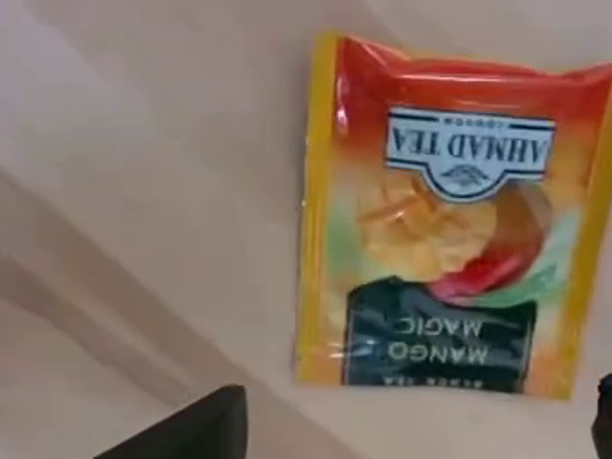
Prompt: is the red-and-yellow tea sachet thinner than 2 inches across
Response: Nope.

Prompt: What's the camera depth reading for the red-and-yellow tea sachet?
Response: Approx. 4.9 inches.

